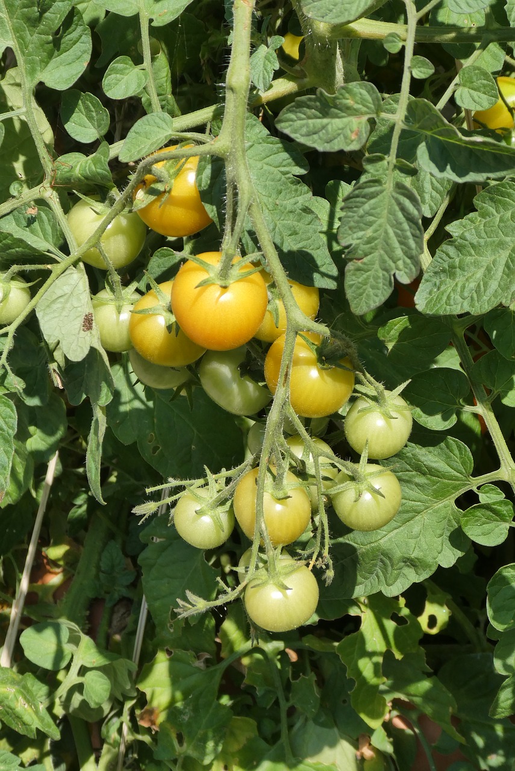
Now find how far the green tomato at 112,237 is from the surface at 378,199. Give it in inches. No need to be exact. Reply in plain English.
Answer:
The distance is about 4 in.
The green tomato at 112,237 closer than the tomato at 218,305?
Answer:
No
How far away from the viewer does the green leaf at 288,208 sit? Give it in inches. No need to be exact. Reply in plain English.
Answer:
That's 14 in.
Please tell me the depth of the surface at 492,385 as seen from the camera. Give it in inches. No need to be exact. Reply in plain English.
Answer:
About 15 in from the camera.
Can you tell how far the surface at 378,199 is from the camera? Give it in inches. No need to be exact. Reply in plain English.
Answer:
Depth: 12 in.
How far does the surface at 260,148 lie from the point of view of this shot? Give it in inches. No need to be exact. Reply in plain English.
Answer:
14 in or so.
